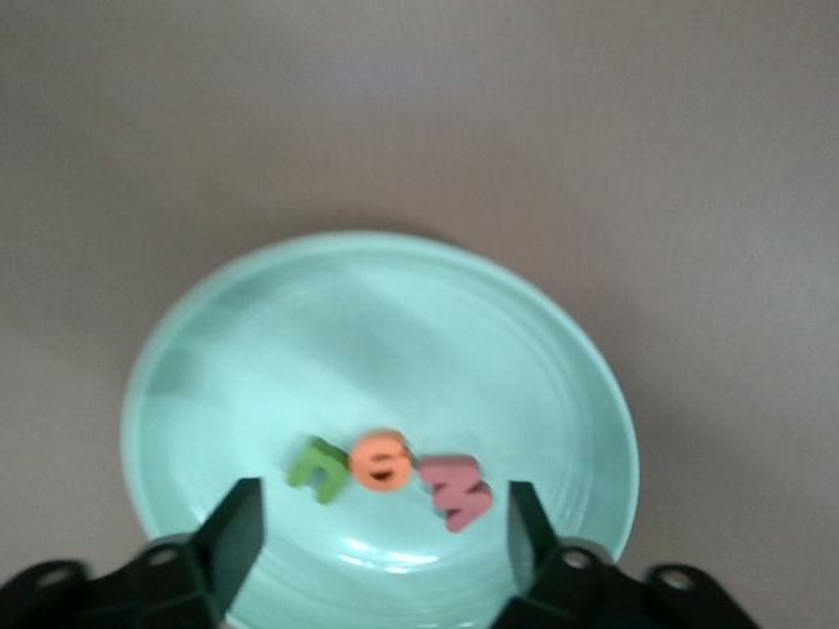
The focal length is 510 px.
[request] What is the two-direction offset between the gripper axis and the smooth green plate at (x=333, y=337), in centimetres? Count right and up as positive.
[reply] -2.3, 4.8
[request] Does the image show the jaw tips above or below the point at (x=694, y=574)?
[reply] Above
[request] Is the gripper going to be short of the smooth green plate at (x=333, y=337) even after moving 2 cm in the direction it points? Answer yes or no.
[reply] Yes
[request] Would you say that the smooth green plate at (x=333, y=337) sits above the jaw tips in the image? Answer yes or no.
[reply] Yes
